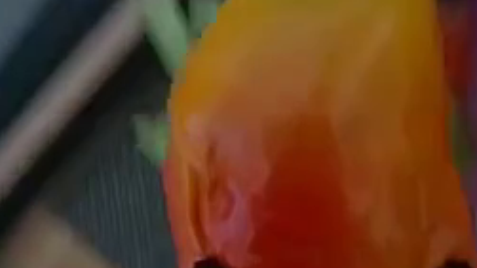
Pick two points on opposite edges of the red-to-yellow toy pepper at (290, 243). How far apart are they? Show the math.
Real size ≈ 5.4 cm
Opposite edges: (177, 261), (468, 215)
Size in the image = √((468 - 177)² + (261 - 215)²) = 295 px
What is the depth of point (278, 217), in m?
0.101
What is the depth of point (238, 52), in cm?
10.5
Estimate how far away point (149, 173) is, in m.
0.369
